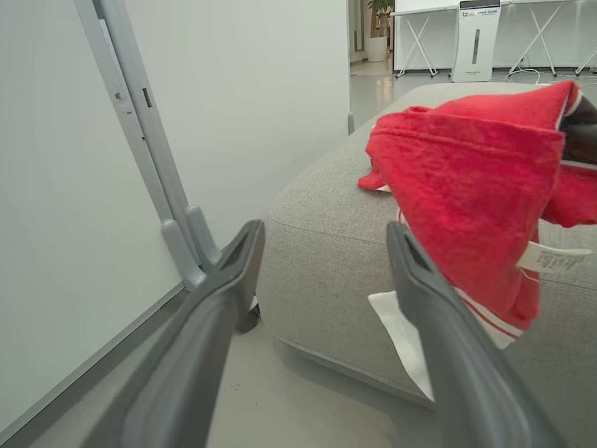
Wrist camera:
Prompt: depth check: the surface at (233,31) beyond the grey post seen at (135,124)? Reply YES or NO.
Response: YES

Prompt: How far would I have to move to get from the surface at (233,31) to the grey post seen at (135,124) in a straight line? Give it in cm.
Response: About 34.5 cm

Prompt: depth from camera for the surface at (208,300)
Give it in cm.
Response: About 7.5 cm

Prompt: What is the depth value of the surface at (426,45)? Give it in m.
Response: About 3.535 m

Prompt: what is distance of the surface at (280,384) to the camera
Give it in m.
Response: About 0.578 m

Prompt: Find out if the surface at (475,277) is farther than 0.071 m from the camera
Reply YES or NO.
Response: YES

